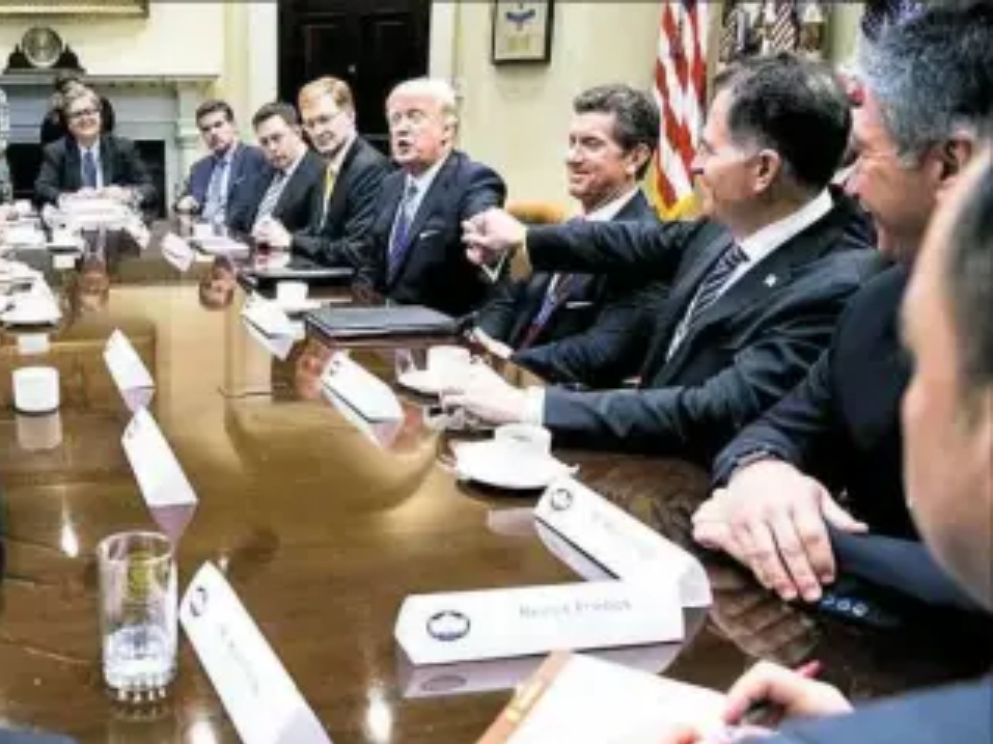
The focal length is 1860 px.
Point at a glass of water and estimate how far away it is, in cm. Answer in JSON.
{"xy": [138, 614], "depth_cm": 141.6}
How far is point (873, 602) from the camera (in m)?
1.534
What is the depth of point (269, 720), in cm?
130.5
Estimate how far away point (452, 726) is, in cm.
134.6
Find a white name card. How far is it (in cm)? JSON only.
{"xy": [536, 621], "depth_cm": 143.8}
